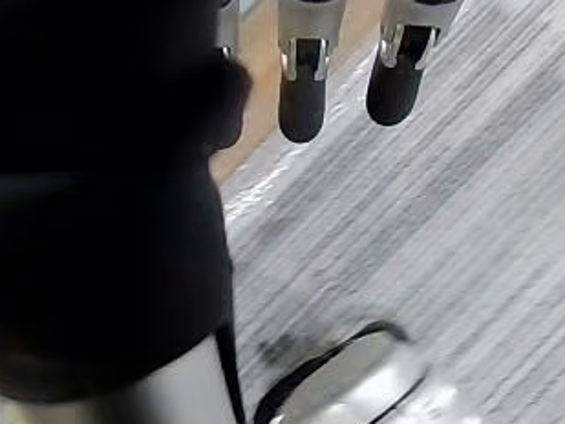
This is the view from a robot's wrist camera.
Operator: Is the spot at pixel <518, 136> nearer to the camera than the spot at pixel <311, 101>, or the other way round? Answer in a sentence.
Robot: The spot at pixel <311, 101> is closer to the camera.
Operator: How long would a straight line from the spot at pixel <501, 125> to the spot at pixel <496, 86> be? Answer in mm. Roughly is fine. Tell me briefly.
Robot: Approximately 44 mm.
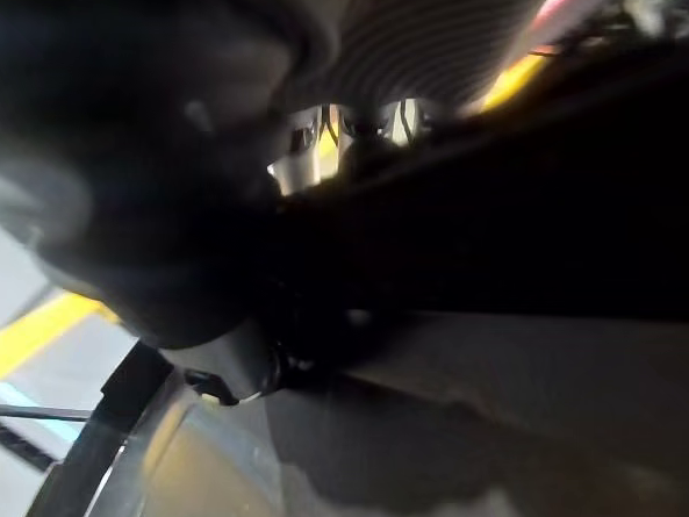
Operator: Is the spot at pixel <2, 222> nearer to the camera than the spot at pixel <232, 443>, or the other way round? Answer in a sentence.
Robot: The spot at pixel <2, 222> is closer to the camera.
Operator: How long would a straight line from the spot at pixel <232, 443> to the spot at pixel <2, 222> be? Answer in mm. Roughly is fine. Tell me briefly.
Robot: Approximately 94 mm.
